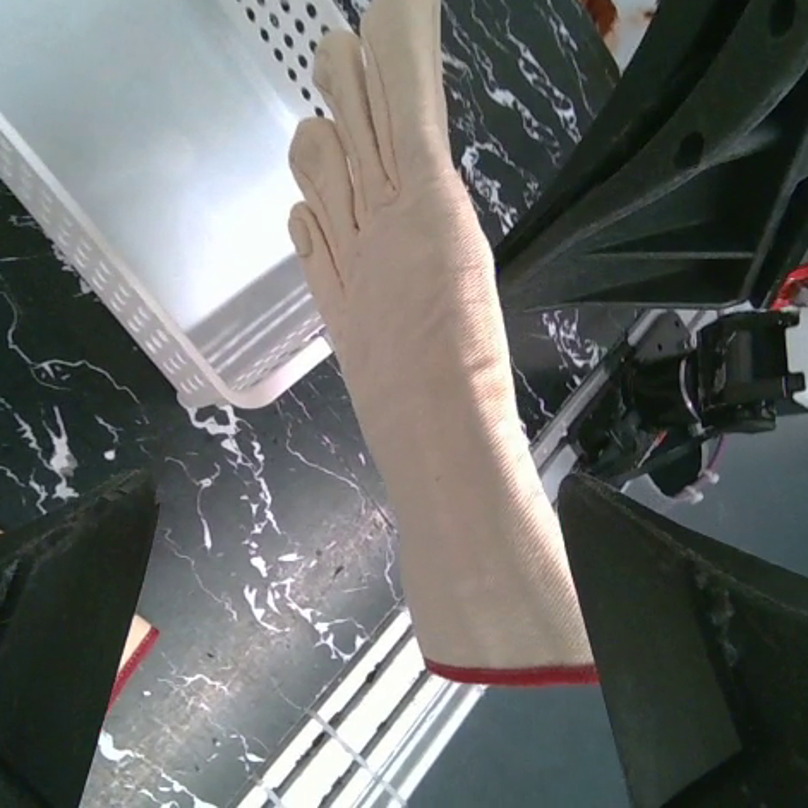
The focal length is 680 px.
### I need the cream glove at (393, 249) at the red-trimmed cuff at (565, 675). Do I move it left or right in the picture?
right

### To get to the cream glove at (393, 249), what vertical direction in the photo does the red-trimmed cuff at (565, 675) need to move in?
up

